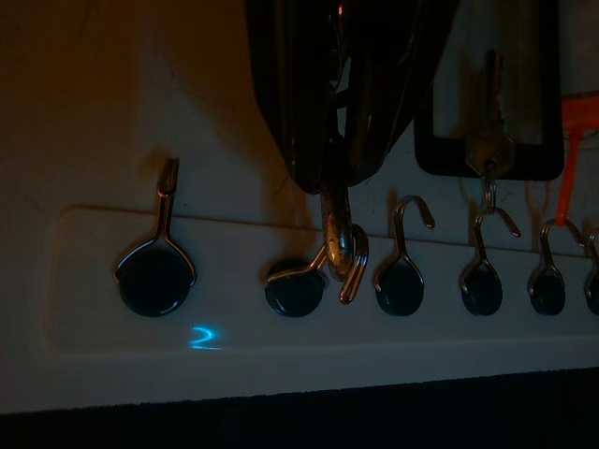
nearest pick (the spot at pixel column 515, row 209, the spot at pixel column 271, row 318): the spot at pixel column 271, row 318
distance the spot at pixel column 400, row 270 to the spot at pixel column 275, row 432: 8.0 cm
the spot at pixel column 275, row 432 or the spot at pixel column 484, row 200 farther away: the spot at pixel column 484, row 200
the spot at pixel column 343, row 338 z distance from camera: 15.0 cm
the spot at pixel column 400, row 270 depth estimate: 15.6 cm
